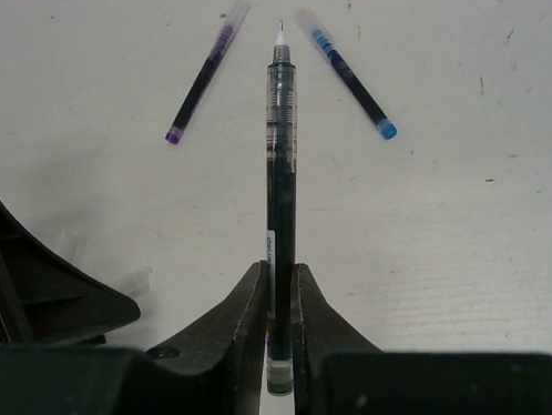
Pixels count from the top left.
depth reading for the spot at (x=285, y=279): 14.1 cm.
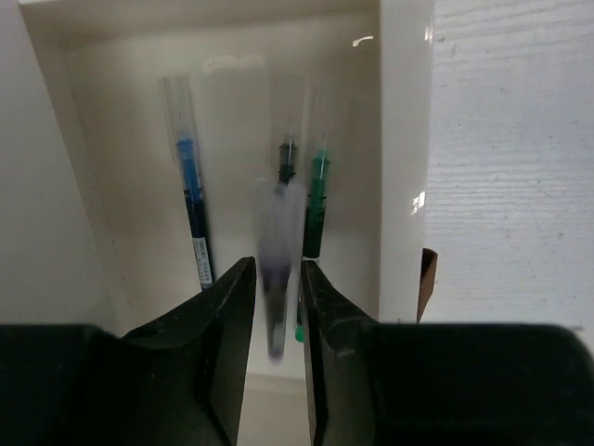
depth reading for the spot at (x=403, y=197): 11.6 cm.
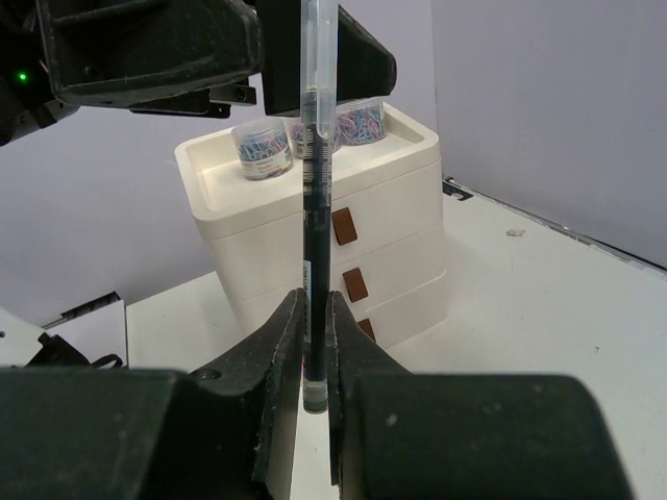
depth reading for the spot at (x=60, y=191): 64.8 cm.
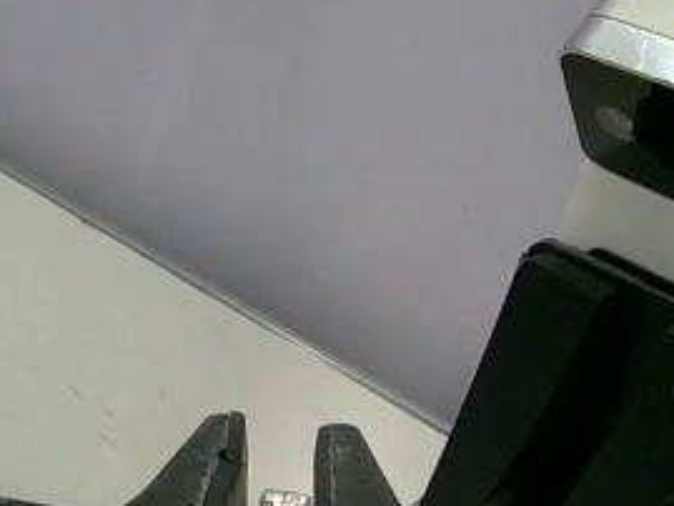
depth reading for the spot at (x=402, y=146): 74.5 cm.
